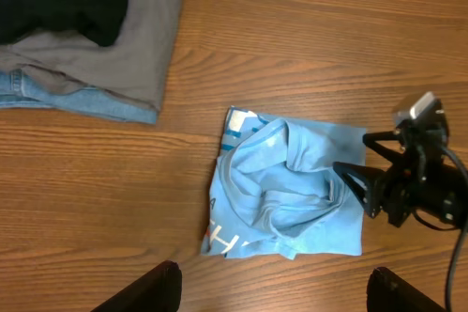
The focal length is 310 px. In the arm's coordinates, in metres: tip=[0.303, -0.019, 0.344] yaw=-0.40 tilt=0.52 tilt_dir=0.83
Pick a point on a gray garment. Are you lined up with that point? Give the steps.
Gray garment: pixel (70, 65)
Where the gripper would land: (231, 204)
Gap right in the picture ≈ -0.185 m
Gap up in the picture ≈ 0.158 m
Picture right, in the arm's axes = (cos(yaw), sin(yaw)) = (cos(-0.40), sin(-0.40)) = (0.921, -0.389)
Picture up, in the arm's axes = (-sin(yaw), cos(yaw)) = (0.389, 0.921)
Move = gap right × picture right + gap up × picture up = -0.185 × (0.921, -0.389) + 0.158 × (0.389, 0.921) = (-0.109, 0.217) m
New position = tip + move = (0.303, -0.019) + (-0.109, 0.217) = (0.194, 0.198) m
Distance to move = √((-0.109)² + 0.217²) = 0.243 m
Lined up (within 0.02 m)? 0.243 ≥ 0.02, so no
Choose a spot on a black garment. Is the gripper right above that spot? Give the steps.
Black garment: pixel (7, 18)
Where the gripper would land: (231, 204)
Gap right in the picture ≈ -0.224 m
Gap up in the picture ≈ 0.186 m
Picture right, in the arm's axes = (cos(yaw), sin(yaw)) = (cos(-0.40), sin(-0.40)) = (0.921, -0.389)
Picture up, in the arm's axes = (-sin(yaw), cos(yaw)) = (0.389, 0.921)
Move = gap right × picture right + gap up × picture up = -0.224 × (0.921, -0.389) + 0.186 × (0.389, 0.921) = (-0.134, 0.258) m
New position = tip + move = (0.303, -0.019) + (-0.134, 0.258) = (0.169, 0.239) m
Distance to move = √((-0.134)² + 0.258²) = 0.291 m
Lined up (within 0.02 m)? 0.291 ≥ 0.02, so no
